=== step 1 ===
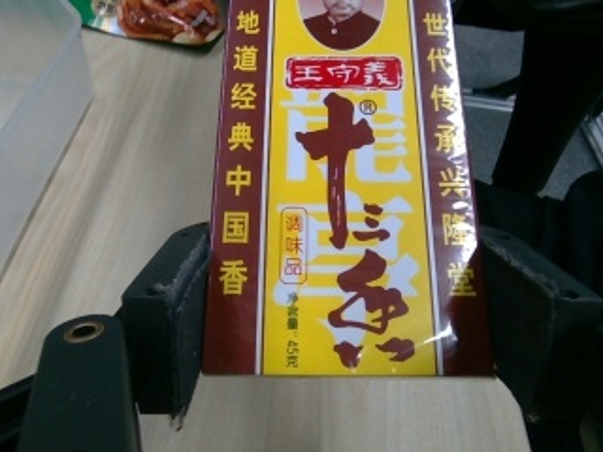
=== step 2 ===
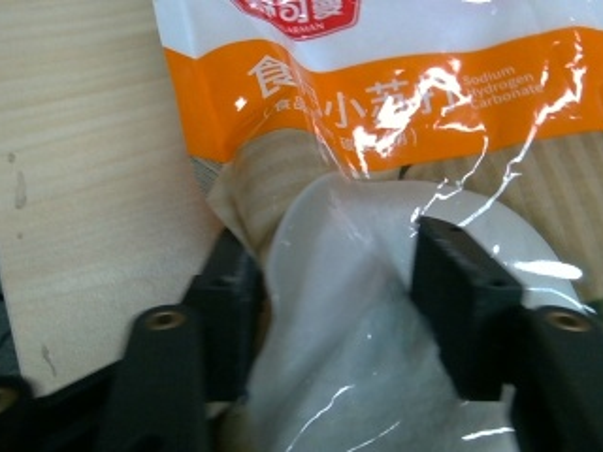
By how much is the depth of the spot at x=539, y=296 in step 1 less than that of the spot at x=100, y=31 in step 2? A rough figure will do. 92 millimetres
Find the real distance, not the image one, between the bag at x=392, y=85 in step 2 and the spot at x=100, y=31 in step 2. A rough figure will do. 117 millimetres
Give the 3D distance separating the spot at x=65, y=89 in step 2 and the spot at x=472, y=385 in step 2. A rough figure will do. 153 millimetres
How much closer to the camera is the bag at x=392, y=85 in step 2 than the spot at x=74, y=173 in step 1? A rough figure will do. 112 millimetres
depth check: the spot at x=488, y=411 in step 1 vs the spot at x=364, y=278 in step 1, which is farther The spot at x=488, y=411 in step 1
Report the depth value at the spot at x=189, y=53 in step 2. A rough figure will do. 99 millimetres
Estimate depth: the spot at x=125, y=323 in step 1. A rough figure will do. 64 millimetres
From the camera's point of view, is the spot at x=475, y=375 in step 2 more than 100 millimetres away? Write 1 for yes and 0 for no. 0
